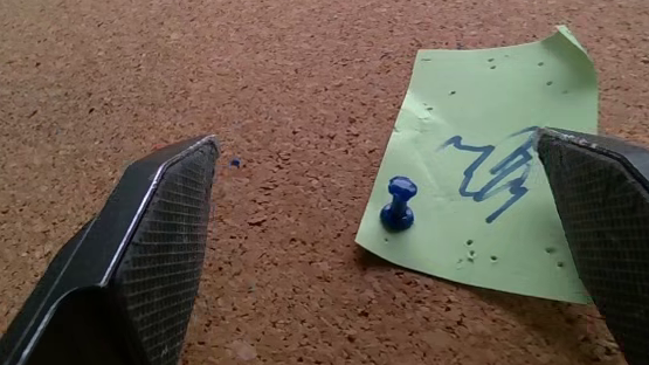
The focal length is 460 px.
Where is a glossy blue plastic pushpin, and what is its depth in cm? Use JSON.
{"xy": [397, 202], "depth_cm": 10.7}
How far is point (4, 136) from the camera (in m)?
0.144
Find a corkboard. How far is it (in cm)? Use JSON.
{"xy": [185, 21], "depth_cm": 18.2}
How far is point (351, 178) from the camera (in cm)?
12.2
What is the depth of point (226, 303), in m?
0.100
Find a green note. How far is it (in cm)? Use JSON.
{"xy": [501, 185], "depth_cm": 11.5}
